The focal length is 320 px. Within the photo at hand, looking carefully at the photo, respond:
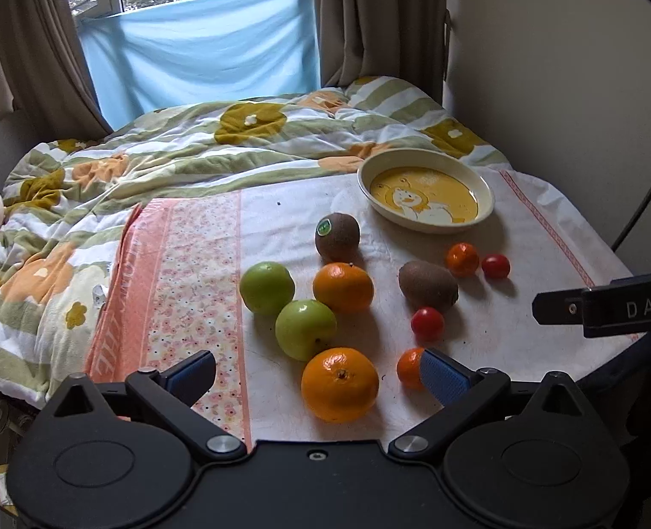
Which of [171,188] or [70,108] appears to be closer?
[171,188]

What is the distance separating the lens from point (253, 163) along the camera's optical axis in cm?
85.8

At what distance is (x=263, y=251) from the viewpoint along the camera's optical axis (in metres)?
0.379

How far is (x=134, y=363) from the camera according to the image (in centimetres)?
27.4

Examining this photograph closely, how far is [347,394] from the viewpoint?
0.216m

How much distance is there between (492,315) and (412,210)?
0.585ft

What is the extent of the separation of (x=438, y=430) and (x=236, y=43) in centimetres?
165.1

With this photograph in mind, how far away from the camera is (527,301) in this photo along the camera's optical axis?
317 mm

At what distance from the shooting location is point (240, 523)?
3.8cm

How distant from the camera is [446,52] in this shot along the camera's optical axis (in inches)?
46.67

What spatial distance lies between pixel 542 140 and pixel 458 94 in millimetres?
547

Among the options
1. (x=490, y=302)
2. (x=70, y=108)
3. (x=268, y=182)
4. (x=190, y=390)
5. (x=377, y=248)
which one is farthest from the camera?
(x=70, y=108)

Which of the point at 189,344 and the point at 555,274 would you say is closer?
the point at 189,344

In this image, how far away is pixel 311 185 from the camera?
0.471 meters

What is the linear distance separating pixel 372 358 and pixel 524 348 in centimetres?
16.5

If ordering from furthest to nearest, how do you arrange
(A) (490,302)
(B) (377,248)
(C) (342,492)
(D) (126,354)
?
(B) (377,248), (A) (490,302), (D) (126,354), (C) (342,492)

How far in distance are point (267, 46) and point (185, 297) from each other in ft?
4.723

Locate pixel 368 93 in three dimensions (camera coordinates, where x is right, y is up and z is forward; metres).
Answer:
(0.175, 0.691, 1.143)

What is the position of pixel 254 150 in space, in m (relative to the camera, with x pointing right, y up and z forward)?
(-0.207, 0.336, 0.881)

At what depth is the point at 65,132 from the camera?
1.066 meters

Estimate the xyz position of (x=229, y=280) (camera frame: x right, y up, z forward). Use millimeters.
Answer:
(-108, -17, 348)

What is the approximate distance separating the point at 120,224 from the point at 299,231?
641mm

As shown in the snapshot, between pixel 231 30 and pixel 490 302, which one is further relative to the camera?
pixel 231 30
